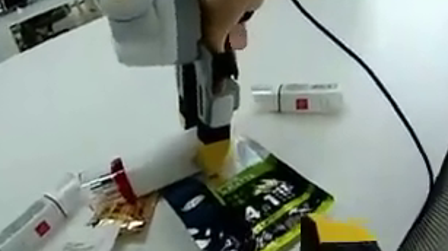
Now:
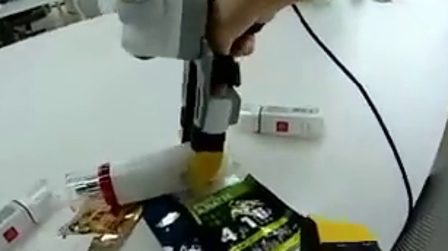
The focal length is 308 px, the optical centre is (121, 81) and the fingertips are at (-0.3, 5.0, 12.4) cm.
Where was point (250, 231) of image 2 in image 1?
[272, 208]
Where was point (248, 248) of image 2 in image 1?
[272, 225]
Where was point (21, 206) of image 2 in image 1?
[51, 200]
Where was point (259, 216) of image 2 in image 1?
[281, 193]
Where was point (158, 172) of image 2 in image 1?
[171, 162]
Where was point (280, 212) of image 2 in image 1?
[303, 188]
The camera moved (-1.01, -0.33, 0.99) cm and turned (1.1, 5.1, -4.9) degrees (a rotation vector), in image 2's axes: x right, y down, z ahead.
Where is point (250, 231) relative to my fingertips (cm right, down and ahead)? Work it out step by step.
Match in image 1: (272, 208)
Lens distortion: too large to triangulate
Depth by eye ≈ 22.4 cm
Right of the camera ≈ 11.0 cm
Down from the camera ≈ 12.8 cm
Offset = (right, down, depth) − fingertips = (11.0, 12.8, 22.4) − (-0.3, 5.0, 12.4) = (11.3, 7.8, 10.0) cm
If I closed now, would that point be between the fingertips? no
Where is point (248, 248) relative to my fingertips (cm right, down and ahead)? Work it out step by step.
Match in image 1: (272, 225)
Lens distortion: significant, but it mostly cancels in the depth
With the camera's turn undone = (272, 225) rotated by (-1.1, -5.1, 4.9) degrees = (228, 238)
Disparity in x = 228 − 248 = -20 px
Pixels from centre = 228 − 121 = 107 px
Depth = (focal length × move right − pixels from centre × move ahead) ÷ disparity = (308 × (-1.01) − 107 × 0.99) ÷ (-20) = (-311.08 − 105.93) ÷ (-20) = -417.01 ÷ (-20) = 20.9 cm
Right of the camera ≈ 10.4 cm
Down from the camera ≈ 13.7 cm
Offset = (right, down, depth) − fingertips = (10.4, 13.7, 20.9) − (-0.3, 5.0, 12.4) = (10.7, 8.7, 8.5) cm
If I closed now, would that point be between the fingertips? no
